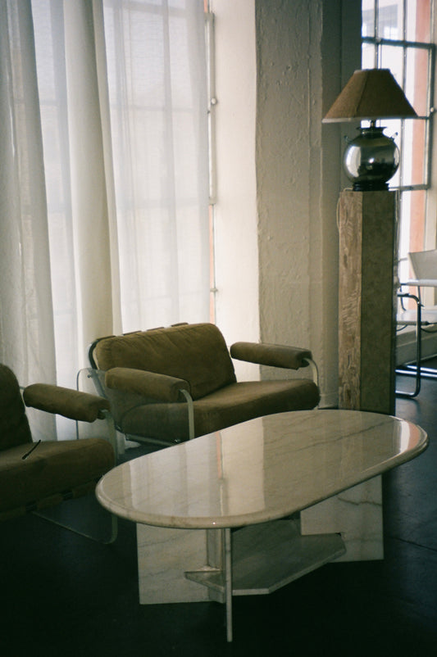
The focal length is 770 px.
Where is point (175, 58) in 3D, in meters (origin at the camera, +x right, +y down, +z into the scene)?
(-0.22, -1.39, 3.99)

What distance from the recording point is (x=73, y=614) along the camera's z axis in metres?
2.48

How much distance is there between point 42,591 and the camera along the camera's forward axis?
2635 millimetres

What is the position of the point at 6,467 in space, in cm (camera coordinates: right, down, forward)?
(-71, 47, 260)

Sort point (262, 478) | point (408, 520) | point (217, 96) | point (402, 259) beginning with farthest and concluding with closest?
point (402, 259) → point (217, 96) → point (408, 520) → point (262, 478)

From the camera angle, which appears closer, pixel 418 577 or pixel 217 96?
pixel 418 577

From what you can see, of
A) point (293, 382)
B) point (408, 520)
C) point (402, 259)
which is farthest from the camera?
point (402, 259)

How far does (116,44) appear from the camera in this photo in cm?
371

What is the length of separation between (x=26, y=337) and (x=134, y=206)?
2.93 feet

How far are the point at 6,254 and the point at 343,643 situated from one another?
2.11 metres

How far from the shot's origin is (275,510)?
2.12m

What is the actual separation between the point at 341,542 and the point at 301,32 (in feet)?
9.63

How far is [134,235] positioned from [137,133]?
20.0 inches

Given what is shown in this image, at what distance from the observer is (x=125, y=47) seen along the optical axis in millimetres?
3756

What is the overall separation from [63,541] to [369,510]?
1.19 m

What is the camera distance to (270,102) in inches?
171

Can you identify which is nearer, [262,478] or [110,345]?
[262,478]

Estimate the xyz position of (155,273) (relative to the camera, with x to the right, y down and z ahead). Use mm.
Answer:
(-330, -289, 4039)

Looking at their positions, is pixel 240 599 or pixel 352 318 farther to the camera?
pixel 352 318

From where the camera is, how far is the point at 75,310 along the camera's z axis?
12.2 ft

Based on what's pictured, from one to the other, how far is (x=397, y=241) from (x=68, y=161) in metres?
1.77

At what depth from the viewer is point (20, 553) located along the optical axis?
294cm

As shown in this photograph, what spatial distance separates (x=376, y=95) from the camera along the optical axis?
12.7 ft
